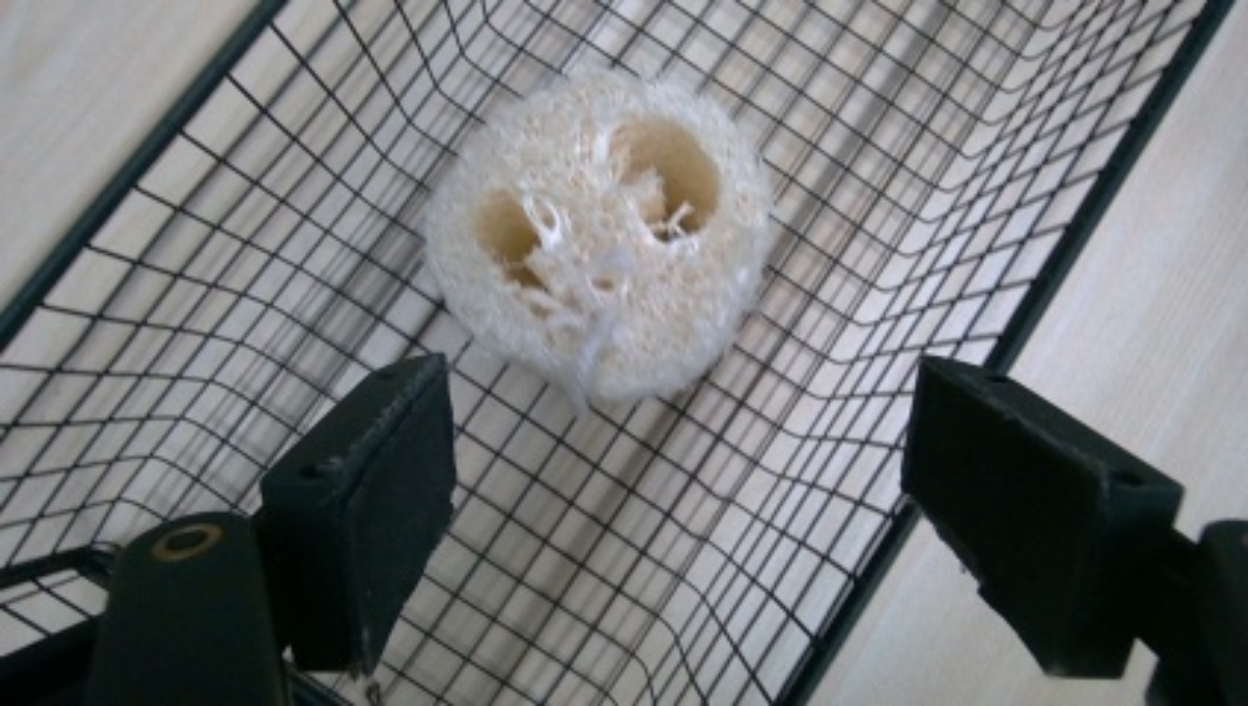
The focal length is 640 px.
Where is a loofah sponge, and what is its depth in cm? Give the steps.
Location: (598, 236)
Edge pixels: (473, 140), (741, 316)
Span in the image = √((741 − 473)² + (316 − 140)²) = 321 px
Real span ≈ 5.8 cm
Depth = focal length × real span / span in the image = 640 × 5.8 / 321 = 11.6 cm
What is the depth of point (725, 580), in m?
0.187
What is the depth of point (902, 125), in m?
0.202
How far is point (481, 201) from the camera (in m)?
0.112
